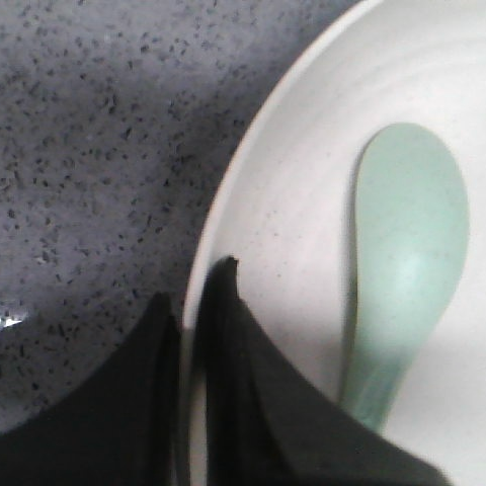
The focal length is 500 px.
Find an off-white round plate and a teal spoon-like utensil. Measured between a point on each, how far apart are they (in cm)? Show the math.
Off-white round plate: at (438, 65), depth ≈ 15.4 cm
Teal spoon-like utensil: at (411, 213), depth ≈ 16.0 cm
Gap in the image plane ≈ 4.6 cm
Depth gap = 16.0 - 15.4 = 0.6 cm
Distance = sqrt(gap in the image plane^2 + depth gap^2) = sqrt(4.6^2 + 0.6^2) = 4.6 cm
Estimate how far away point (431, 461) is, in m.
0.162
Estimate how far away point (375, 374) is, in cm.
16.0
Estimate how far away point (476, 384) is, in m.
0.166
